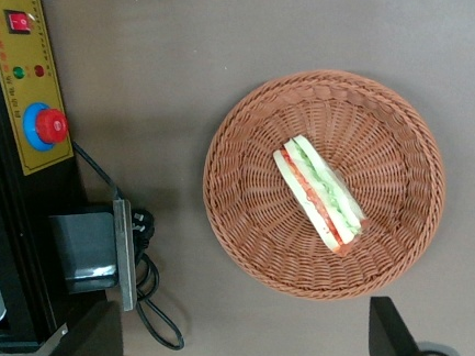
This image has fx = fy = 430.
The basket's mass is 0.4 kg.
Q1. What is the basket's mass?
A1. 0.4 kg

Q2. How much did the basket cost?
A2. I can't tell the basket's price from the photo.

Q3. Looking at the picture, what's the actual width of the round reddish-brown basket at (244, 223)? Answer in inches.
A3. approximately 11.5 inches

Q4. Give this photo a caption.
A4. A sandwich in a wicker basket next to a machine with a yellow panel.

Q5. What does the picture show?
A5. A sandwich lies in a round woven basket on a grey surface, beside a black machine with a yellow control panel and a red knob.

